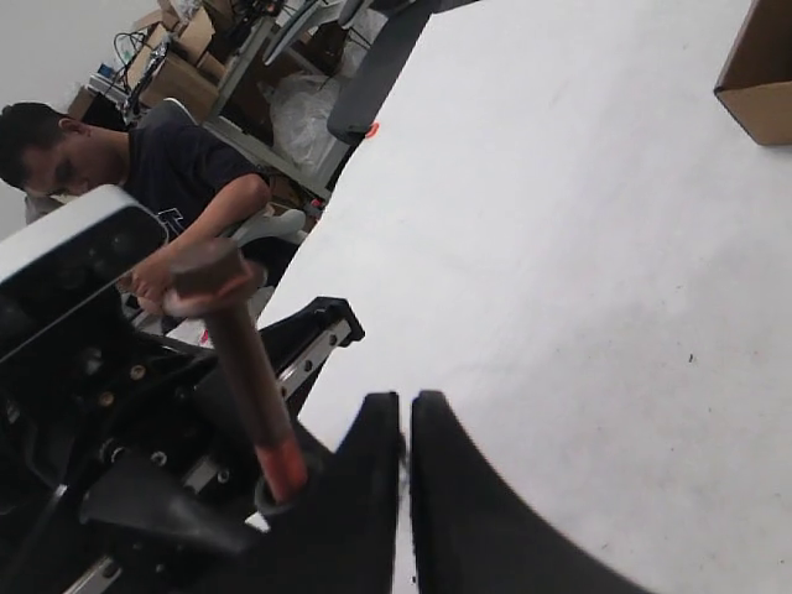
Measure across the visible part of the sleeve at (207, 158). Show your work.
Actual size ≈ 10.7 cm
Endpoints: (195, 178), (220, 140)
Size in pixels = sqrt((220 - 195)^2 + (178 - 140)^2) = 45 px
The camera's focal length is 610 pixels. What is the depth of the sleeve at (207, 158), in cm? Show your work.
Distance = focal length * actual size / size in pixels = 610 * 10.7 / 45 = 145.0 cm
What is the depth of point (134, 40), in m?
2.690
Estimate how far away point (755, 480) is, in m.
0.253
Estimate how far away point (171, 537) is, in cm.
15.3
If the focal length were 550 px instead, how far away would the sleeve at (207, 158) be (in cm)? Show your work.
Distance = focal length * actual size / size in pixels = 550 * 10.7 / 45 = 130.8 cm
